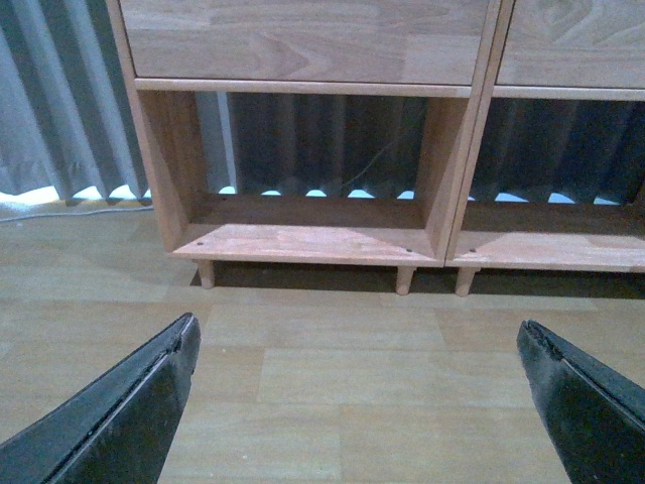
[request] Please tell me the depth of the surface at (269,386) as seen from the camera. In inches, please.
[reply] ~28.1 inches
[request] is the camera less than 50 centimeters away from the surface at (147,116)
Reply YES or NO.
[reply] NO
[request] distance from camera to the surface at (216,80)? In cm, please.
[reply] ~66.9 centimeters
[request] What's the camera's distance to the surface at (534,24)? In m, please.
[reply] ~0.602 meters
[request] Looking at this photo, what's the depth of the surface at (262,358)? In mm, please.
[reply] ~763 millimeters
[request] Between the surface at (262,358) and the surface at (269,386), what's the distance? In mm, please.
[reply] ~65 millimeters
